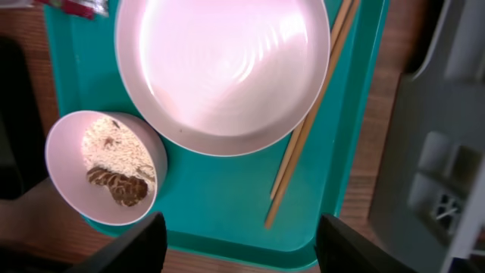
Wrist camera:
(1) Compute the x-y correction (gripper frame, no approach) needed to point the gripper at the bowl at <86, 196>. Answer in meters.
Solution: 0.168 meters to the left, 0.100 meters down
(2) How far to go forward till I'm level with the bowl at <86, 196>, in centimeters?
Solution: approx. 14.1 centimeters
